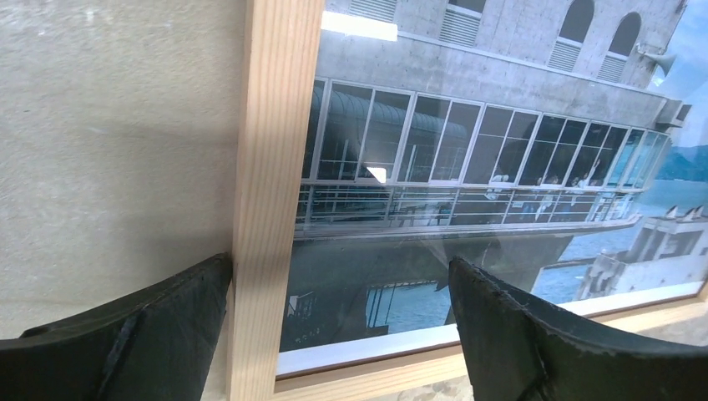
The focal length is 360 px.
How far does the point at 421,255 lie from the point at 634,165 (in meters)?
0.152

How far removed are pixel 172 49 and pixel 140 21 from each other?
1.0 centimetres

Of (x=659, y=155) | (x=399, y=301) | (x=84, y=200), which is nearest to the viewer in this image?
(x=84, y=200)

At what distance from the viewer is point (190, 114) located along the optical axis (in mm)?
119

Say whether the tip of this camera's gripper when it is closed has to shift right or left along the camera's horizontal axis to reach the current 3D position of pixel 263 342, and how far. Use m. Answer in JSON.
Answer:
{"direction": "left", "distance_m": 0.034}

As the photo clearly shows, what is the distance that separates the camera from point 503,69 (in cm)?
15.5

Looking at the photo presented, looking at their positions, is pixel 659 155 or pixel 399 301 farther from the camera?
pixel 659 155

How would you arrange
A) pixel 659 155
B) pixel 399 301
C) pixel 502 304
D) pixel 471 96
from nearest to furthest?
pixel 502 304 → pixel 471 96 → pixel 399 301 → pixel 659 155

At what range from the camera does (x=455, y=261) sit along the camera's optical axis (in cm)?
14.0

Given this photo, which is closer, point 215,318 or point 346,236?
point 215,318

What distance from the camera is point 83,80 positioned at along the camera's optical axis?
0.344 ft

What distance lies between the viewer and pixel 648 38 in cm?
18.0

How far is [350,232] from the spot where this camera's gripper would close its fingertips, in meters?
0.018

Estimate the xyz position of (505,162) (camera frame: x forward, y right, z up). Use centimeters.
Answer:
(17.9, 7.3, 2.1)

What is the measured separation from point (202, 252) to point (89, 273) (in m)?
0.039

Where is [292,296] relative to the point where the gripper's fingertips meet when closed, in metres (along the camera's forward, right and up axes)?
(0.016, -0.023, -0.018)

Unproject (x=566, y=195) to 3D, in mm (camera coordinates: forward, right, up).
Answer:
(208, 121, 5)

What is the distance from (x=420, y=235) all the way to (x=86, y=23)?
5.82 inches

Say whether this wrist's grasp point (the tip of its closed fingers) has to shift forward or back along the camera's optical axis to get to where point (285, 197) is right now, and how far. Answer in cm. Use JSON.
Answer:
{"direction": "back", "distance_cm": 1.9}

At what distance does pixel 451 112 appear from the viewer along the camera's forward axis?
154 mm

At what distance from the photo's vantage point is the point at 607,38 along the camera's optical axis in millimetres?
169

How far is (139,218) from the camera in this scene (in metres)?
0.128

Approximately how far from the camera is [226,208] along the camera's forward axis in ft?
0.453

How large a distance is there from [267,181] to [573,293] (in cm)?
23.8

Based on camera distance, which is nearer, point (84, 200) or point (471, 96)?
point (84, 200)

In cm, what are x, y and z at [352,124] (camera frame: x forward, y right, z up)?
(14.0, -0.3, 3.1)
